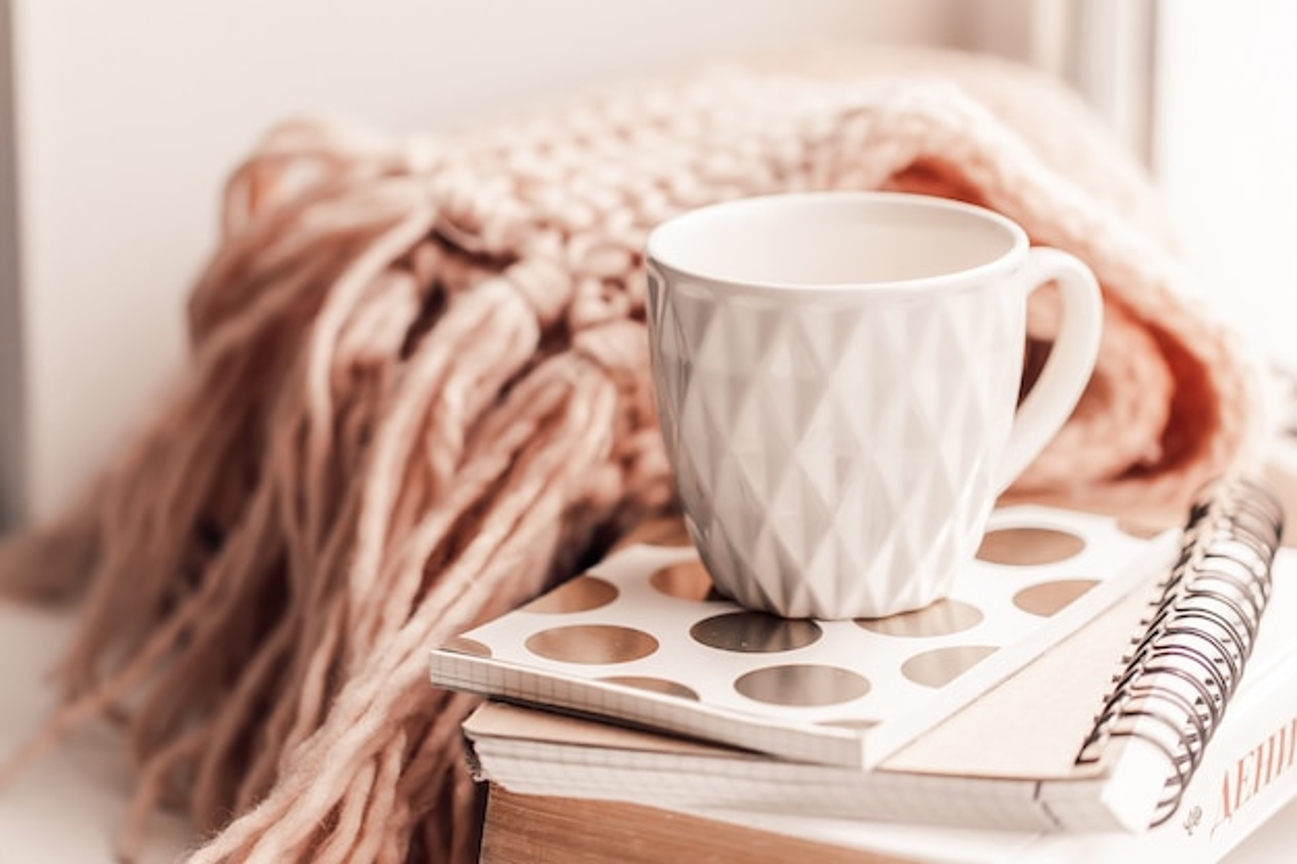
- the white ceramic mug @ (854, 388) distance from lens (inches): 25
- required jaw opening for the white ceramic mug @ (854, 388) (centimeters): 10
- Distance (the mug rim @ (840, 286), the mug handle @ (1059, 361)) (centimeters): 9
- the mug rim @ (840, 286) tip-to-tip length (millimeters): 91
